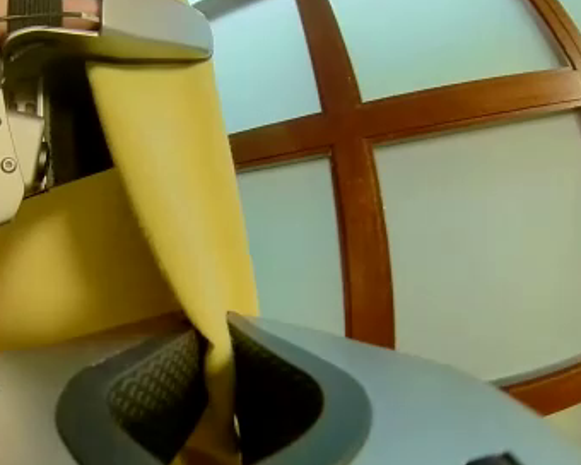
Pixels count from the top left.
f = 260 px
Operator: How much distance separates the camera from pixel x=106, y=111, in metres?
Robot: 0.076
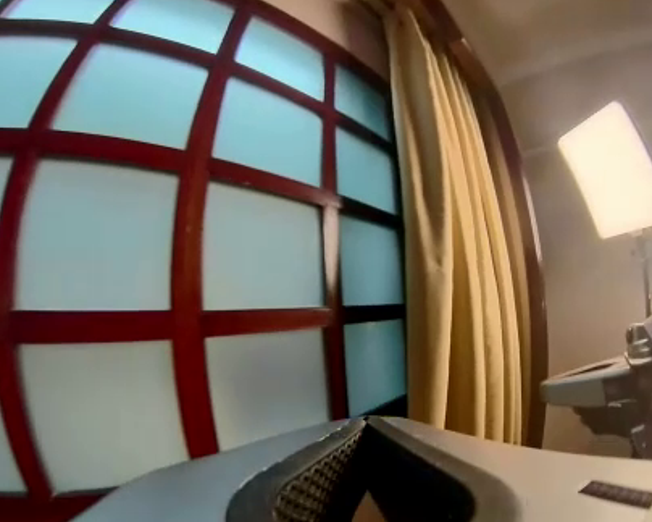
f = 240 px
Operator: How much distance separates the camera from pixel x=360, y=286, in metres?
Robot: 0.562
